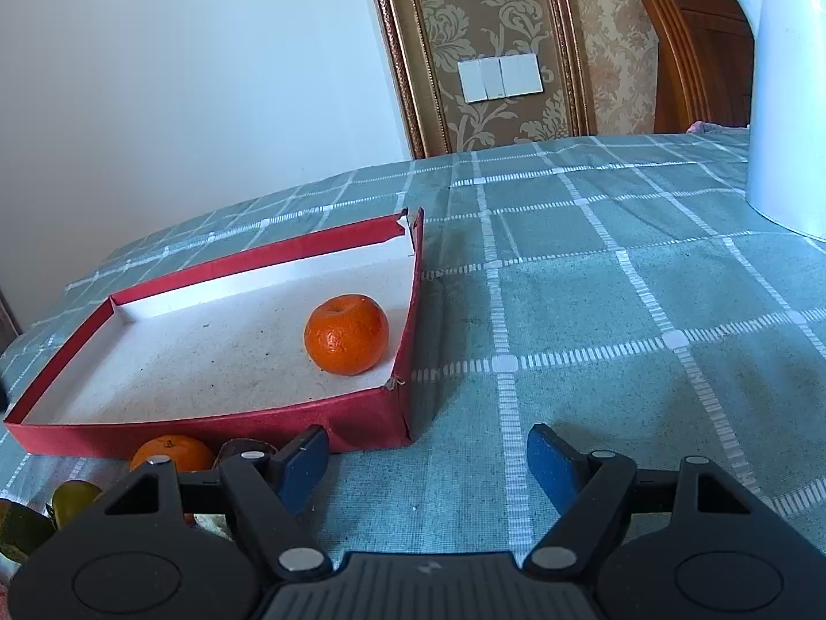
In a selfie-style mirrored version of this photo, is the shallow red cardboard tray near column 80, row 407 on the right side?
yes

As a diptych made by cutting this image in two, which panel shows the part of the shallow red cardboard tray near column 80, row 407, left or right?
left

